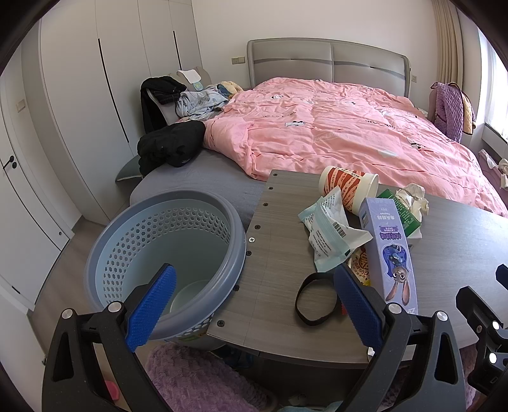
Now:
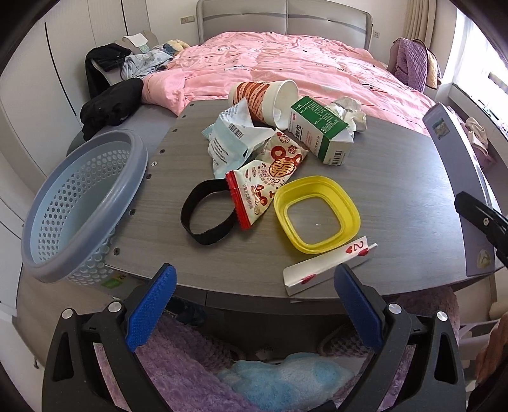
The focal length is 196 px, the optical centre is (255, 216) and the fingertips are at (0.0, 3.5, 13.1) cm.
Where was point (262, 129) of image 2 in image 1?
[361, 231]
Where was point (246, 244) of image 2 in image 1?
[340, 325]
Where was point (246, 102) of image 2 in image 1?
[340, 193]
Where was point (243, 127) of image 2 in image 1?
[346, 228]
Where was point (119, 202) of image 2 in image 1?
[228, 282]
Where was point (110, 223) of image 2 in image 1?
[219, 300]
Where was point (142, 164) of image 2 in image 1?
[244, 243]
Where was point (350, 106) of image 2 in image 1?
[416, 193]
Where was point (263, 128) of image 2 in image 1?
[362, 231]
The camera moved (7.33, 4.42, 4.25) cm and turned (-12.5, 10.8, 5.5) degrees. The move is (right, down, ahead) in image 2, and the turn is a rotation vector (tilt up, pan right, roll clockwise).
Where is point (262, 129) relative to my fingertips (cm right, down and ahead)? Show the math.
Same point in image 1: (361, 231)
Lens distortion: too large to triangulate
Estimated depth ≈ 16.9 cm
Right of the camera ≈ 0.7 cm
Down from the camera ≈ -8.1 cm
Offset = (right, down, depth) - fingertips = (0.7, -8.1, 16.9) - (0.0, 3.5, 13.1) = (0.7, -11.6, 3.8) cm
If I closed now, would that point be between the fingertips? no
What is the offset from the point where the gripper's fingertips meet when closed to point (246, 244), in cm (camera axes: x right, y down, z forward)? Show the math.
Same point in image 1: (340, 325)
Lens distortion: too large to triangulate
Estimated depth ≈ 16.4 cm
Right of the camera = (x - centre x) * depth / focal length = (246 - 255) * 16.4 / 196 = -0.8 cm
Down from the camera = (y - centre y) * depth / focal length = (244 - 216) * 16.4 / 196 = 2.3 cm
Offset = (right, down, depth) - fingertips = (-0.8, 2.3, 16.4) - (0.0, 3.5, 13.1) = (-0.8, -1.2, 3.3) cm
If I closed now, would that point be between the fingertips? no
